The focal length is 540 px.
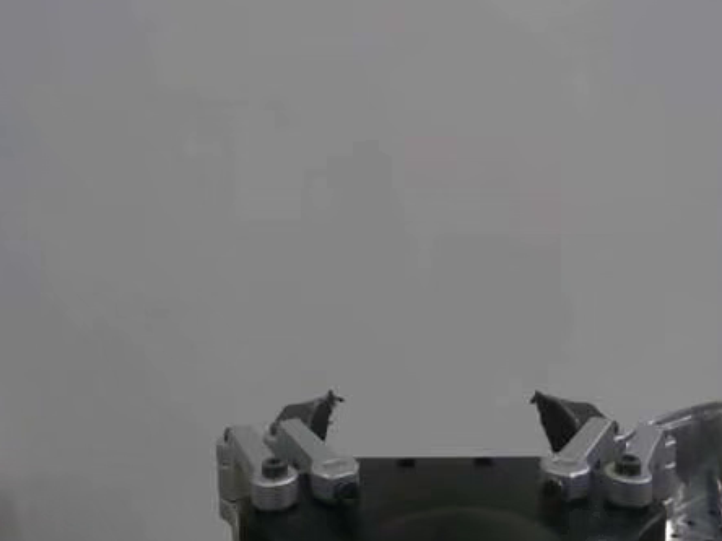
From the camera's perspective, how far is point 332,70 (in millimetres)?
611

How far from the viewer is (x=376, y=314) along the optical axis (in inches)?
24.12

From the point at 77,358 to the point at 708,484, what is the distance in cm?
64.0

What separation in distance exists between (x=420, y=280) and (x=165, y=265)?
287 mm

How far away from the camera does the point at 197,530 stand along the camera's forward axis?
2.053 feet

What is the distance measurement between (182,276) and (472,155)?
355 millimetres

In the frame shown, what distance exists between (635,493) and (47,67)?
2.282 feet

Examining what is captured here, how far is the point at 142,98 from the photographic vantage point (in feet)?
2.02

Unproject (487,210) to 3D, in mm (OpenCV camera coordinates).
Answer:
(145, -69, 606)

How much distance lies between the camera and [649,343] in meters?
0.60

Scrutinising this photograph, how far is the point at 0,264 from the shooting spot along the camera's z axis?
62.4 cm

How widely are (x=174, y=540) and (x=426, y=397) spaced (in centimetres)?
33.4

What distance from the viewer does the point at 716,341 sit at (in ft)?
1.95

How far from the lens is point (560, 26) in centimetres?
59.9

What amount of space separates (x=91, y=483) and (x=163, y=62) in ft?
1.58

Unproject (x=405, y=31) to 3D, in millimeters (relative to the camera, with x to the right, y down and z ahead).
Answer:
(52, -270, 608)

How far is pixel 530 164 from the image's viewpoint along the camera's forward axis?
60.3 centimetres

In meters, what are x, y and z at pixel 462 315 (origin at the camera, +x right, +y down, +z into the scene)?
(0.118, 0.053, 0.609)
